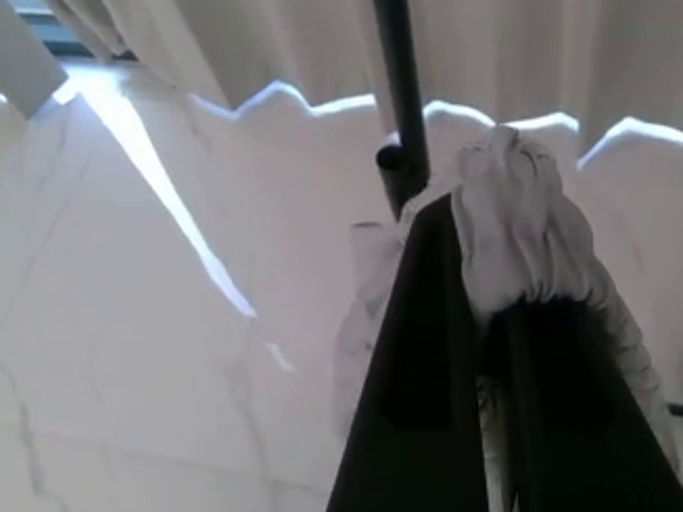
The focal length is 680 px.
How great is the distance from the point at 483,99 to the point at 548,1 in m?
0.295

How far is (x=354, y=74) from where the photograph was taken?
145.4 cm

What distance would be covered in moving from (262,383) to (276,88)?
2.294ft

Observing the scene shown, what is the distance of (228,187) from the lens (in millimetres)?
1518

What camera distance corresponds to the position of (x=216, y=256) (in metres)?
1.442

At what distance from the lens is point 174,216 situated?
1508 mm

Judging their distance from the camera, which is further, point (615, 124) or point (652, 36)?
point (615, 124)

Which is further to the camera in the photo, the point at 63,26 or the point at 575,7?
the point at 63,26

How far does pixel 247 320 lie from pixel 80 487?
0.413 metres

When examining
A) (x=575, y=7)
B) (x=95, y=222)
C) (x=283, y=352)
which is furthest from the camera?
(x=95, y=222)

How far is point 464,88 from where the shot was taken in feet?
4.675

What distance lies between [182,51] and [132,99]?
0.274 m

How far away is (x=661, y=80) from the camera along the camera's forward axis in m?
1.231

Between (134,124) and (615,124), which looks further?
(134,124)

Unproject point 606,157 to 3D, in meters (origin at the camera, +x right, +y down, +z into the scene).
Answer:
(0.551, -0.204, 1.352)

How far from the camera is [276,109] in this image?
1584mm

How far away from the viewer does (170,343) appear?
136.9 centimetres

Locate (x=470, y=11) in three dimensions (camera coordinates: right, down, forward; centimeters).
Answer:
(24.1, -45.4, 122.4)

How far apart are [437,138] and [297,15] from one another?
15.49 inches

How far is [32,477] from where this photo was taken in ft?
4.267

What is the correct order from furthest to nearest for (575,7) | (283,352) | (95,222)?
1. (95,222)
2. (283,352)
3. (575,7)

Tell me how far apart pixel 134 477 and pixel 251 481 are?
0.218m

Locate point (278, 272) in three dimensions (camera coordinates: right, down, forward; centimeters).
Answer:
(-12.2, 3.3, 139.4)
